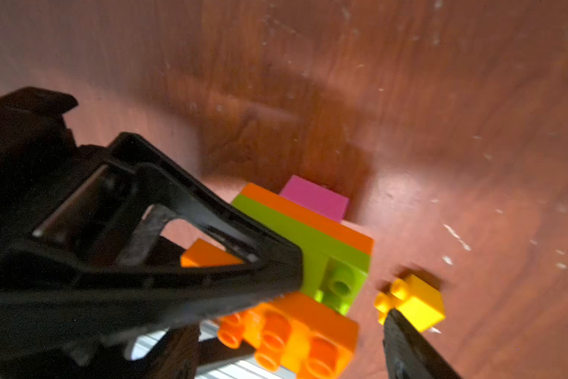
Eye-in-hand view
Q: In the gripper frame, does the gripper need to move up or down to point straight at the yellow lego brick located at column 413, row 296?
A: Move down.
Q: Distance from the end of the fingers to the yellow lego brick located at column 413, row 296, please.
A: I'd put it at 78 millimetres.
